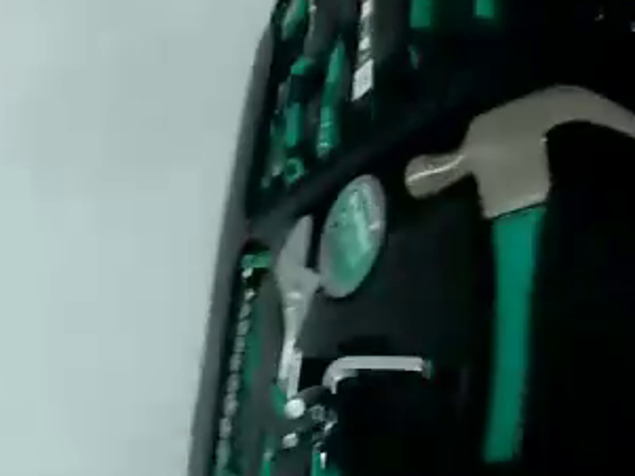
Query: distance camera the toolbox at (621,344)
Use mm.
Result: roughly 77 mm
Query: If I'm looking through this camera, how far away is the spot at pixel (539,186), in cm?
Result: roughly 11.0 cm
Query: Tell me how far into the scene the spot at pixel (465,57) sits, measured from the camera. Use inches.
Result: roughly 6.0 in
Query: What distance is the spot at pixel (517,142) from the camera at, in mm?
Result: roughly 120 mm
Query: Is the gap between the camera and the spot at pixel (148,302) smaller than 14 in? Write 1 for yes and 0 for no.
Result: 0
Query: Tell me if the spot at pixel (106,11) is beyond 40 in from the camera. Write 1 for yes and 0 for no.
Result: 0
